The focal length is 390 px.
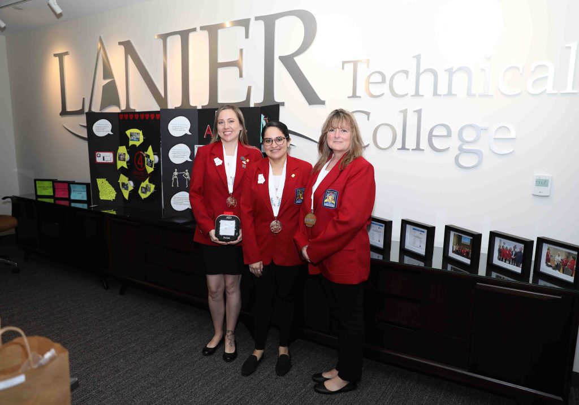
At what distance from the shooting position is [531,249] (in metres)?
2.01

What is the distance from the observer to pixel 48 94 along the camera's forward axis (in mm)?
4910

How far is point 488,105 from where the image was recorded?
7.84ft

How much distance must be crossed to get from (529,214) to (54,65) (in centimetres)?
530

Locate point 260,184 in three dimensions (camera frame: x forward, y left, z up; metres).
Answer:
(2.21, 0.17, 0.10)

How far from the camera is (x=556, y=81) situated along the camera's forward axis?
219 cm

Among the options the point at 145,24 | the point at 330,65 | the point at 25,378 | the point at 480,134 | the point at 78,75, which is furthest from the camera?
the point at 78,75

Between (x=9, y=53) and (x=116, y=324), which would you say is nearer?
(x=116, y=324)

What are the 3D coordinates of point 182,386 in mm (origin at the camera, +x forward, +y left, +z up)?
(2264, 624, -1076)

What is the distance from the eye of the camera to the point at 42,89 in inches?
196

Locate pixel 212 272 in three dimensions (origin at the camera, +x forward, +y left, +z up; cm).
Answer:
(251, 50, -45)

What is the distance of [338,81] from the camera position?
9.38 feet

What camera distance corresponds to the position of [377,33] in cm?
267

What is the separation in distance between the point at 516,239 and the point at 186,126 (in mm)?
2444

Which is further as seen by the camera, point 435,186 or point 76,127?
point 76,127

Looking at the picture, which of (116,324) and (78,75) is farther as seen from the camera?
(78,75)

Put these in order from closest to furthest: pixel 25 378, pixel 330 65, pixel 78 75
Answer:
1. pixel 25 378
2. pixel 330 65
3. pixel 78 75

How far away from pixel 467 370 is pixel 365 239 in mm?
949

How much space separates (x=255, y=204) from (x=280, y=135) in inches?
16.5

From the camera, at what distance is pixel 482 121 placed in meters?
2.42

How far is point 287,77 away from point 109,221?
6.79ft

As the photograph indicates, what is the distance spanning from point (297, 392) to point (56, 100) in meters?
4.62

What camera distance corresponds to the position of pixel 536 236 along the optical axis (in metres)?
2.35
